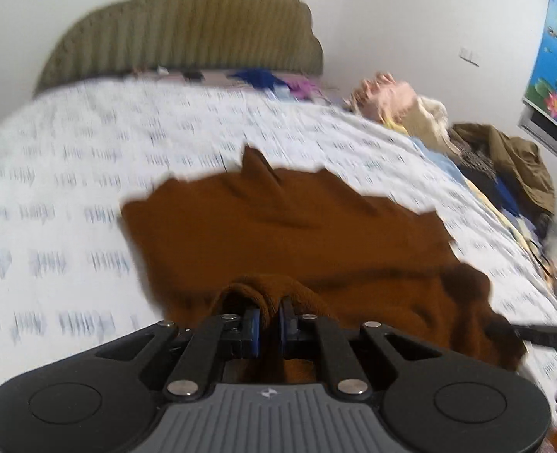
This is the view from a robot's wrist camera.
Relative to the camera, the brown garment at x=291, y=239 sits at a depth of 0.299 m.
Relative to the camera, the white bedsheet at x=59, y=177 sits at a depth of 0.285 m.
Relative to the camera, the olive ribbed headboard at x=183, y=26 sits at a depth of 1.069 m.
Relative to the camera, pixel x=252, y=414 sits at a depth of 0.051 m.
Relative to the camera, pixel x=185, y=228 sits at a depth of 0.254 m.
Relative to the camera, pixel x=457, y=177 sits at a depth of 0.724 m.
